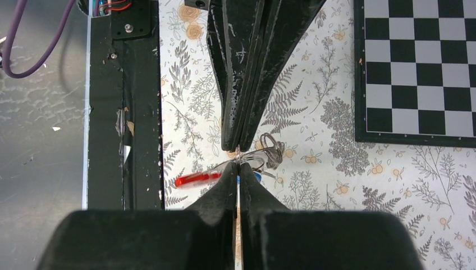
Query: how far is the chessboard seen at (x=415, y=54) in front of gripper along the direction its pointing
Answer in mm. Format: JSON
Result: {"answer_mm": 240}
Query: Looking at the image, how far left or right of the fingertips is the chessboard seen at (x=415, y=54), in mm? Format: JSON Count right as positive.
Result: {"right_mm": 260}
